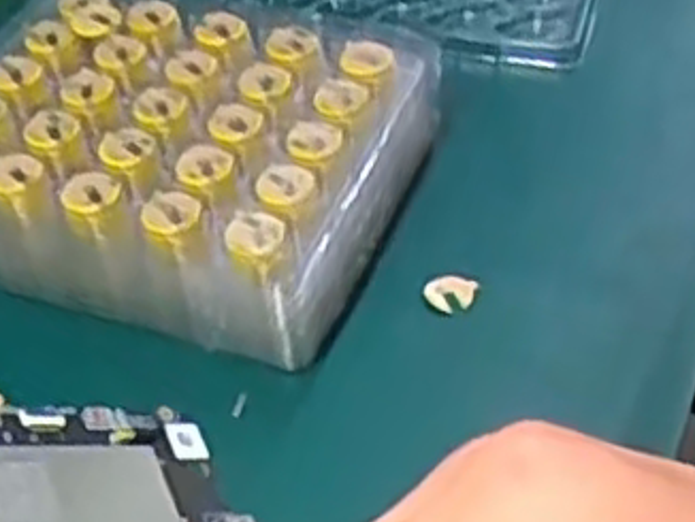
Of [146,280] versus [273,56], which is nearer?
[146,280]

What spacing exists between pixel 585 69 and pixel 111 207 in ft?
0.734

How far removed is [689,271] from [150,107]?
20.4 centimetres

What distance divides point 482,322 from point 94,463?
0.793 ft

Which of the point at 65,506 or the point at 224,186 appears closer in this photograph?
the point at 65,506

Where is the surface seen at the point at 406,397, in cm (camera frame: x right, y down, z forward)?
(2.0, 4.7, 43.5)

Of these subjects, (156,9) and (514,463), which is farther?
(156,9)

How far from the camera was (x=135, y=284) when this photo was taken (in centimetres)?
43.3

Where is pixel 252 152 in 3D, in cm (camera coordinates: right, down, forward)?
(-3.3, -3.8, 44.2)

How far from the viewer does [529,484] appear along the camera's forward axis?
16.0 centimetres

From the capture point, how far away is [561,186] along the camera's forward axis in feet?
1.628

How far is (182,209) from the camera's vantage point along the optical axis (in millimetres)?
424

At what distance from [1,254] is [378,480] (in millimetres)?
154

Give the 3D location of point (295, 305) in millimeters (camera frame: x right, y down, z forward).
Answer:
(-17, 15, 415)

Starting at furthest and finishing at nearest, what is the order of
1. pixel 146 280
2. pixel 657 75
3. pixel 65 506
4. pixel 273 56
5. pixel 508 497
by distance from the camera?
pixel 657 75
pixel 273 56
pixel 146 280
pixel 65 506
pixel 508 497

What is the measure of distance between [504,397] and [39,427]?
0.234 meters

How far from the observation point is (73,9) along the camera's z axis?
499 mm

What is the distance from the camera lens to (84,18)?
49.5 cm

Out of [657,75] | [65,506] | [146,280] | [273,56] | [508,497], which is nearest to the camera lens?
[508,497]

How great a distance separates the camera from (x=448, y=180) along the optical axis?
49.0 centimetres

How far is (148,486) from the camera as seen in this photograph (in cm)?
22.9

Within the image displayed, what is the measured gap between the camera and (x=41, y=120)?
458mm

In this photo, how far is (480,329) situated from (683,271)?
7.8 cm
